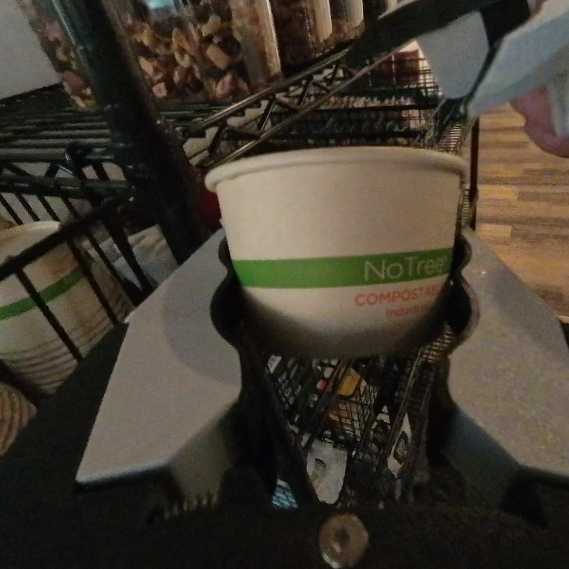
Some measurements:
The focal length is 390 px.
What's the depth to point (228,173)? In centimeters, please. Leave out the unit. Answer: 9.0
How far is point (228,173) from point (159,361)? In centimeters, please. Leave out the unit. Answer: 4.2
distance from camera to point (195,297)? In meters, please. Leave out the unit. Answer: 0.102
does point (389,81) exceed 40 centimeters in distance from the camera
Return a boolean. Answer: True
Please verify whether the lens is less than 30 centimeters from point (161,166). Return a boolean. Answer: True
